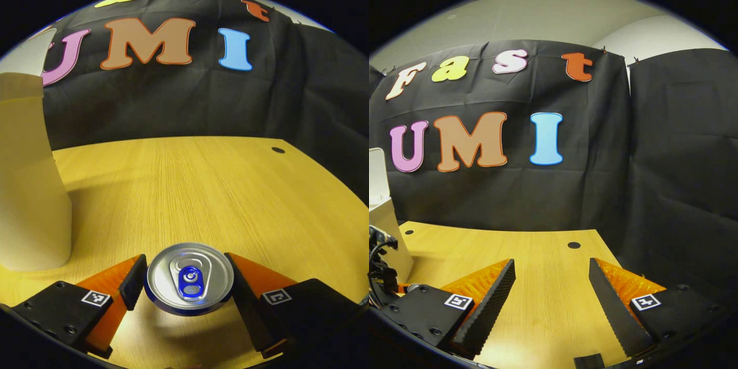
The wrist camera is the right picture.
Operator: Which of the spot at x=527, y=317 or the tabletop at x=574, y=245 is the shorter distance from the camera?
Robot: the spot at x=527, y=317
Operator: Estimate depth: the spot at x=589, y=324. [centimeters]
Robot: The camera is 24.0 cm from the spot at x=589, y=324.
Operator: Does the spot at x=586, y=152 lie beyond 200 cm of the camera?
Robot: No
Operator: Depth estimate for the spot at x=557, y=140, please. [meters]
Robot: Somewhere near 0.784 m.
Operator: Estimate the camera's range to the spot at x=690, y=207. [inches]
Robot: The camera is 20.8 in from the spot at x=690, y=207.
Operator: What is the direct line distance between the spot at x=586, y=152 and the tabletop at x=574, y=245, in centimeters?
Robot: I'd say 48.6 cm.
